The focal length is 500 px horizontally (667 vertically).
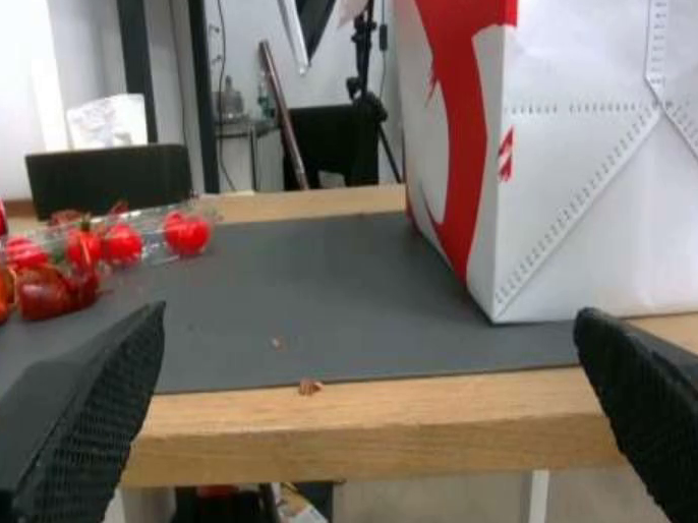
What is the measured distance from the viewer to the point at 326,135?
287.4 centimetres

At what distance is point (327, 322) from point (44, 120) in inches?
29.05

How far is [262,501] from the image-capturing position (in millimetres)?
1346

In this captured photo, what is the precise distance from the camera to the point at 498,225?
291mm

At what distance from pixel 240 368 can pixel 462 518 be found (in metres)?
1.301

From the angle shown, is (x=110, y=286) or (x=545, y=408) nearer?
(x=545, y=408)

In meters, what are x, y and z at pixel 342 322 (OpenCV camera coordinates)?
(-0.005, 0.030, 0.322)

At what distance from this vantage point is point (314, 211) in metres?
0.699

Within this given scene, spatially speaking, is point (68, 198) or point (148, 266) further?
point (68, 198)

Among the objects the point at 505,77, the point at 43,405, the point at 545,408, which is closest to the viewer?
the point at 43,405

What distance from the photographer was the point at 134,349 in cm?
10.2

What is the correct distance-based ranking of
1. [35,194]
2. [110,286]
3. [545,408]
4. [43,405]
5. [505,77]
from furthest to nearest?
[35,194]
[110,286]
[505,77]
[545,408]
[43,405]

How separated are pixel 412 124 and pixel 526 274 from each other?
152 mm

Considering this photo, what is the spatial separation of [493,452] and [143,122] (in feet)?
2.457

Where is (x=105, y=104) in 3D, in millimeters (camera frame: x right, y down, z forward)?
(-399, -192, 798)

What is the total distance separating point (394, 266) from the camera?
1.395 feet

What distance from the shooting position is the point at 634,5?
278 millimetres

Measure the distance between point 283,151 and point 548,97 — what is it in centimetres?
270.9

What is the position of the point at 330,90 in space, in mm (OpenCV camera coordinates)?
(-114, -749, 2938)

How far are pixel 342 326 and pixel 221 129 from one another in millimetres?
1692

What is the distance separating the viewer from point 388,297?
359mm

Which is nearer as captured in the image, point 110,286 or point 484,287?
point 484,287

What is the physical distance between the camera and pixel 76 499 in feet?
0.257
